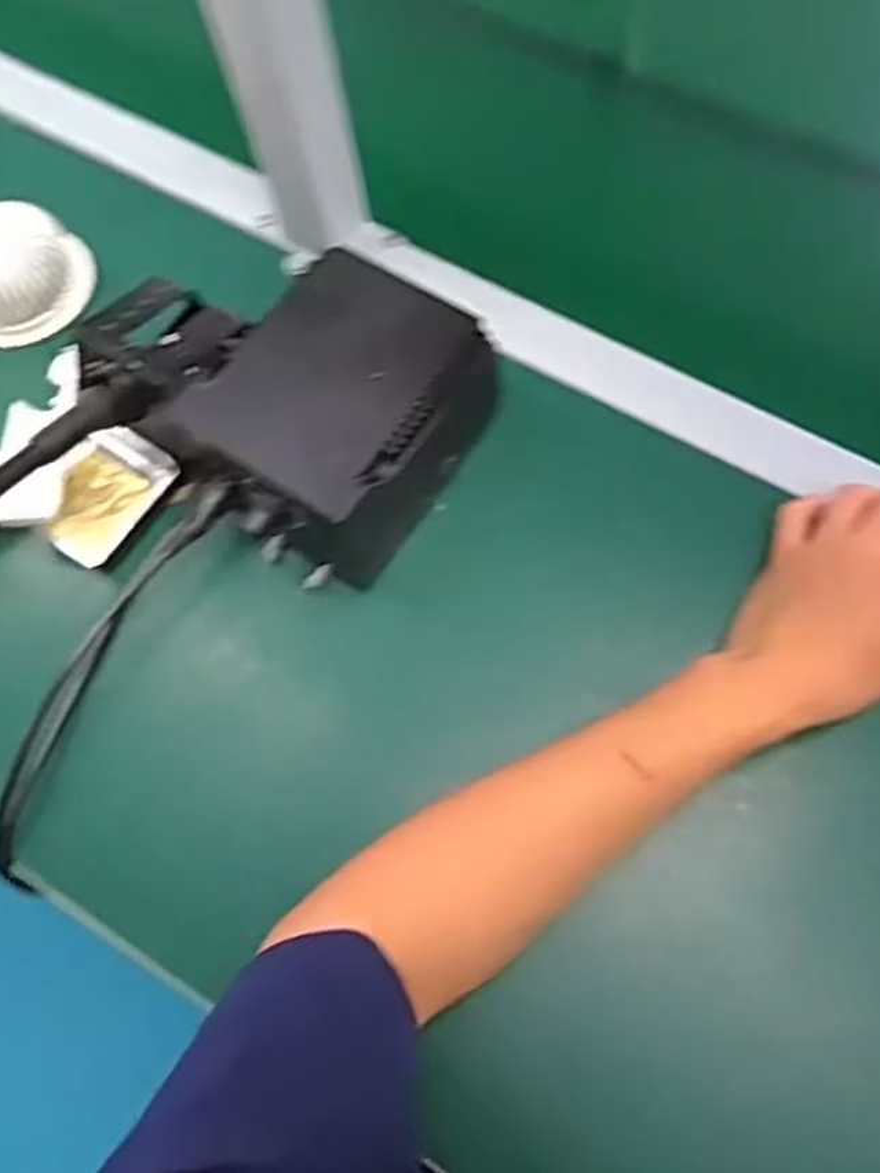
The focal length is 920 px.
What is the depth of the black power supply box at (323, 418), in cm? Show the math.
Edges: (466, 311), (275, 533)
Actual span ≈ 16.4 cm
Span in pixels = √((466 - 275)² + (533 - 311)²) = 293 px
Depth = focal length × actual span / span in pixels = 920 × 16.4 / 293 = 51.5 cm
